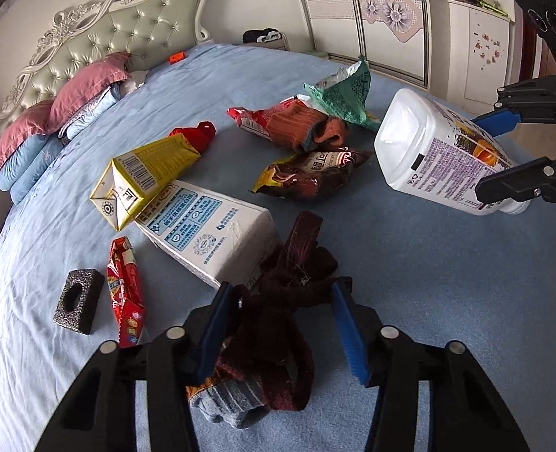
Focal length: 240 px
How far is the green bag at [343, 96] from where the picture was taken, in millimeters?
181
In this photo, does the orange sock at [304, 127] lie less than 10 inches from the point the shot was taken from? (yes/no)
yes
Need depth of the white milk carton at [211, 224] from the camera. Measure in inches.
6
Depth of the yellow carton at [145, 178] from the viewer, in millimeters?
156
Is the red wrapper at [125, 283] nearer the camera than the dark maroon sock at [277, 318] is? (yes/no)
no
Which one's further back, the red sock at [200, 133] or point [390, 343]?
red sock at [200, 133]
